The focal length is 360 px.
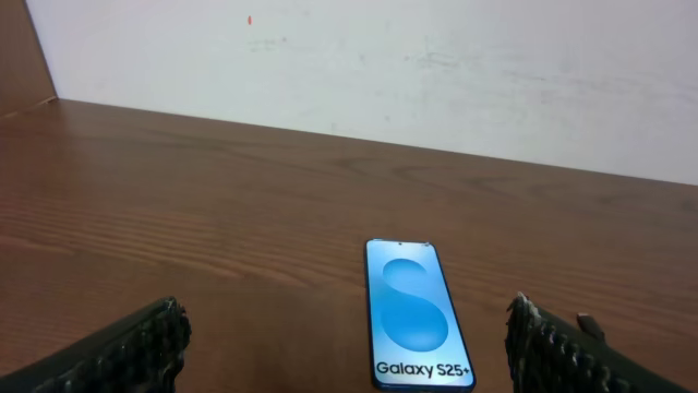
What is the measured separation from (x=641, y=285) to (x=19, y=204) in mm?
662

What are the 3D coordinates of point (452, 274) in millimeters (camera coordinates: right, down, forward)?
(100, 78, 353)

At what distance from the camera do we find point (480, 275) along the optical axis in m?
0.36

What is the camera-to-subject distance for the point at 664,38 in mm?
506

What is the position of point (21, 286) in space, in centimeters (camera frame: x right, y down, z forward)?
(-26.9, 7.3, 28.5)

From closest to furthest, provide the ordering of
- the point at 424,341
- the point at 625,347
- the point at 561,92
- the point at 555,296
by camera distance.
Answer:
the point at 424,341 → the point at 625,347 → the point at 555,296 → the point at 561,92

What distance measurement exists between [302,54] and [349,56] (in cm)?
7.3

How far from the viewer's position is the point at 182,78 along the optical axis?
22.95 inches

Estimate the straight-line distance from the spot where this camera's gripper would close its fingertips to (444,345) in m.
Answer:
0.21

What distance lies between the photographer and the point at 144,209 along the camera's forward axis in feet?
1.27

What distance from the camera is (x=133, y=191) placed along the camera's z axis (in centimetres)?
41.3

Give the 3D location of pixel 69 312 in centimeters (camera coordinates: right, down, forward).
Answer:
(-21.8, 8.9, 27.0)

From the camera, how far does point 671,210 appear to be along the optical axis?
522 mm

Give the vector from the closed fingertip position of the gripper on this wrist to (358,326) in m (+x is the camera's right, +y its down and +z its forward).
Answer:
(0.006, 0.073, 0.194)

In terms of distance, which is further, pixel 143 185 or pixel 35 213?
pixel 143 185

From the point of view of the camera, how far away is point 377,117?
23.33 inches

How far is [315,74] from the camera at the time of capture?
56.4 cm

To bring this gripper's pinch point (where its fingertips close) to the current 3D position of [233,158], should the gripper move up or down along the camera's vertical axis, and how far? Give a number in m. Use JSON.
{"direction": "up", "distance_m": 0.088}

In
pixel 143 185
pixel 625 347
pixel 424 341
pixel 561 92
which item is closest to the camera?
pixel 424 341

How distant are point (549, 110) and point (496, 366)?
44.9 centimetres

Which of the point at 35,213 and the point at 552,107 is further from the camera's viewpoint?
the point at 552,107

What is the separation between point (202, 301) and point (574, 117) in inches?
23.55

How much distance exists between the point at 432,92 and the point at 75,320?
521 mm

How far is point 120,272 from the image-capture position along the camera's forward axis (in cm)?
30.8

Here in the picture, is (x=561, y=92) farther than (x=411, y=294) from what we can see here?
Yes

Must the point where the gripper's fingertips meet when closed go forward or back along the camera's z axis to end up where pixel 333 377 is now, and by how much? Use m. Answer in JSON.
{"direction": "forward", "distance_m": 0.155}

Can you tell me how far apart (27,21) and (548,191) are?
847 mm
